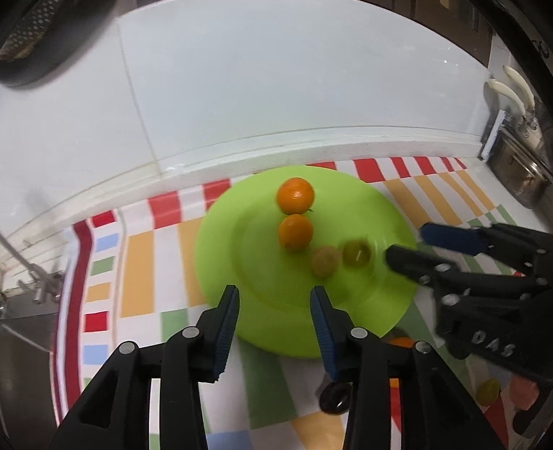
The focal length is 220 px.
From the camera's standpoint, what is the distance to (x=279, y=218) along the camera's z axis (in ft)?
0.773

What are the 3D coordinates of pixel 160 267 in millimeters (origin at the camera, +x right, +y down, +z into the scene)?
(-122, 43, 207)

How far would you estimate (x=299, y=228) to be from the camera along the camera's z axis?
7.81 inches

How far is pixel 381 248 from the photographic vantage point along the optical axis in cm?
20.7

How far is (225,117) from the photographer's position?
0.734ft

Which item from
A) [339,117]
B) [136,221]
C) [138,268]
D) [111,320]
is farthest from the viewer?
[339,117]

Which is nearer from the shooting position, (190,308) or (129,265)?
(190,308)

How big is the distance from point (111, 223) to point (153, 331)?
163 millimetres

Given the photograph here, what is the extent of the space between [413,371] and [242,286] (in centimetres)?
14.9

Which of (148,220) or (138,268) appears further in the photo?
(148,220)

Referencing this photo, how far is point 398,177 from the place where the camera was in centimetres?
29.9

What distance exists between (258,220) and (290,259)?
0.056 metres

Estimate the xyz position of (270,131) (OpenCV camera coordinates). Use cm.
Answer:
(-0.7, -11.5, 25.4)

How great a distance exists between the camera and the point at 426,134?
0.313 metres

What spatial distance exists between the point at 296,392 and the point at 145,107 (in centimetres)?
29.8

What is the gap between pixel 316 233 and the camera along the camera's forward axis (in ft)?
0.741

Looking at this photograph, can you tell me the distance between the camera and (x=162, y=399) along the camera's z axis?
0.041 meters

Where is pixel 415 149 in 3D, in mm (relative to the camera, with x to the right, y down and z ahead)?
(243, -136, 316)

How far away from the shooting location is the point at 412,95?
25.2cm

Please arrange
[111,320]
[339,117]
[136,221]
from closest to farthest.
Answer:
[111,320], [136,221], [339,117]

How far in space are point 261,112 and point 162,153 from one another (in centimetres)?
12.5

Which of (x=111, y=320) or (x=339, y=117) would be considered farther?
(x=339, y=117)

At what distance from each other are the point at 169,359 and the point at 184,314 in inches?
5.11
